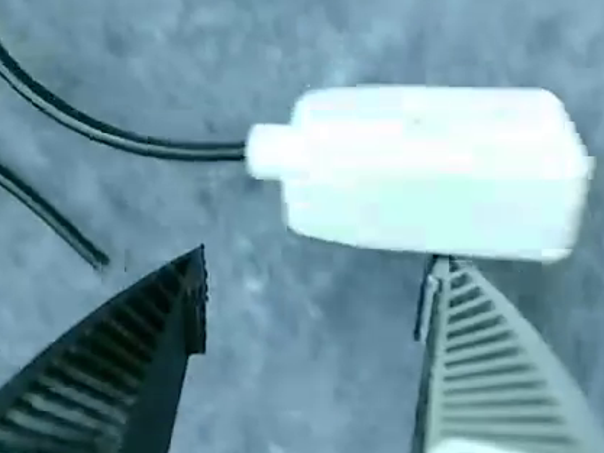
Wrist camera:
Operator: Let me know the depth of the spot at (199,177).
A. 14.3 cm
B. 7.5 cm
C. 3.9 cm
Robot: A. 14.3 cm
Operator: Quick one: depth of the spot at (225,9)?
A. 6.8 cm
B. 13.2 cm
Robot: B. 13.2 cm
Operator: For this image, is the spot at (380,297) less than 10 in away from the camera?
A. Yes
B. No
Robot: A. Yes
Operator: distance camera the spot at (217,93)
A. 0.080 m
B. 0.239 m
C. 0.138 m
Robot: C. 0.138 m
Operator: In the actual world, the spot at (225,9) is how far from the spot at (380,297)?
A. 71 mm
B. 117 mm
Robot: A. 71 mm
